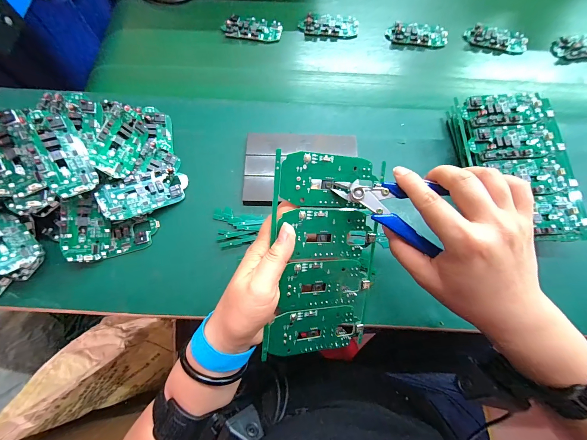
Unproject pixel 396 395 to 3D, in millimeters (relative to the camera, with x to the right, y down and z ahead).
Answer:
(142, 242, 367)

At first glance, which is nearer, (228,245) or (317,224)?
(317,224)

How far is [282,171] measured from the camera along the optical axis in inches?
8.57

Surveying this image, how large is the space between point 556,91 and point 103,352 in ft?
2.787

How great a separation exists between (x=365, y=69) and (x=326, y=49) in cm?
7.1

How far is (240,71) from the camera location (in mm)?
423

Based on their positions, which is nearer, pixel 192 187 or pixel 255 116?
pixel 192 187

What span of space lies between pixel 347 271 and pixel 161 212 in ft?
0.780

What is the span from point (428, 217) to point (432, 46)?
385 mm

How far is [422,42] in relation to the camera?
0.428m

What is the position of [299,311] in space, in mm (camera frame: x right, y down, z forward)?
(6, 85, 248)

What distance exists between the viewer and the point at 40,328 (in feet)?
1.889

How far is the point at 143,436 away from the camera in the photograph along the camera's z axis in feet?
0.786

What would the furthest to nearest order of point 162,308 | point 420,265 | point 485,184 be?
point 162,308, point 420,265, point 485,184

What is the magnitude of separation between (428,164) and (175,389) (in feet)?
1.272

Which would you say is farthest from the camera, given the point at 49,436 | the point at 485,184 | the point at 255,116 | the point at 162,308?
the point at 49,436

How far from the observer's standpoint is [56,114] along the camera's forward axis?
0.287m

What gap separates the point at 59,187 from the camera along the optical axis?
27.5 cm

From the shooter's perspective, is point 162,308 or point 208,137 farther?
point 208,137

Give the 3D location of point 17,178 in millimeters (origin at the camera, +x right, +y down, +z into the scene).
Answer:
(-283, -42, 274)

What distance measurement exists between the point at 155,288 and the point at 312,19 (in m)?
0.463

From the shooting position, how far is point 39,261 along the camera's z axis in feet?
1.018

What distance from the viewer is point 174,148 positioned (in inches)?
14.09
